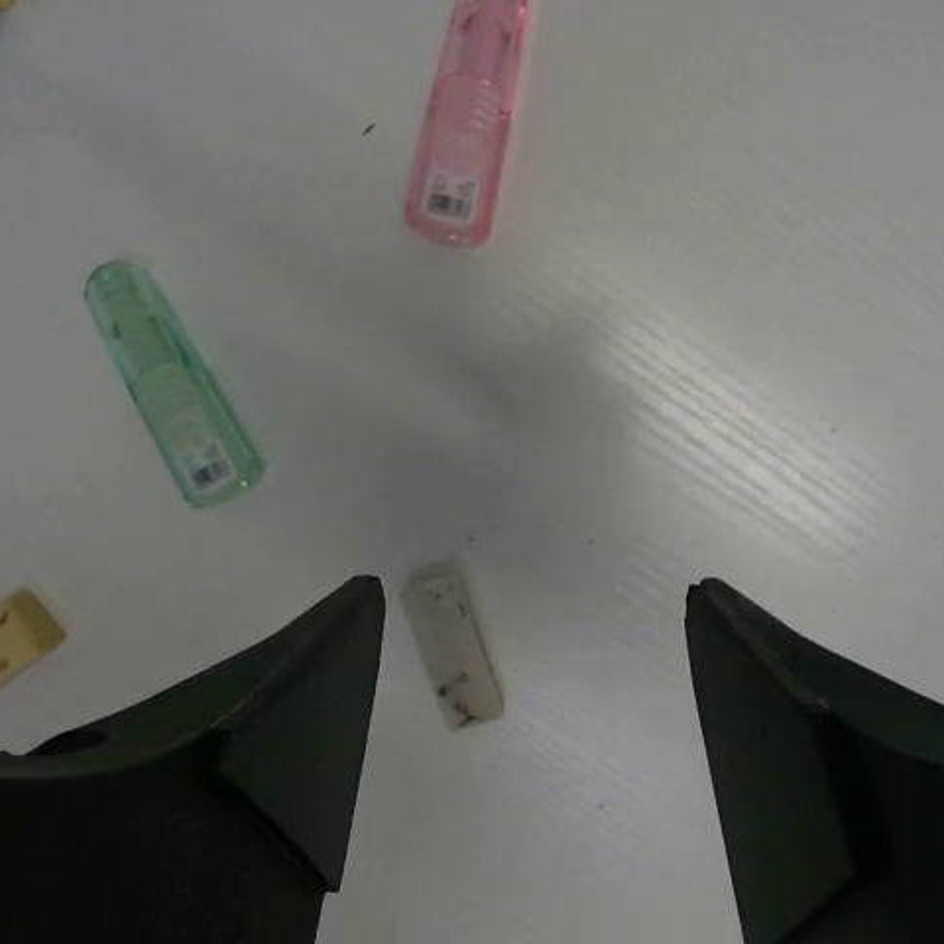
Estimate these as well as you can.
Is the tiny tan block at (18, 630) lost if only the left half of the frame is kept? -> No.
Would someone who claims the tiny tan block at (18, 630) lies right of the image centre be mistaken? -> Yes.
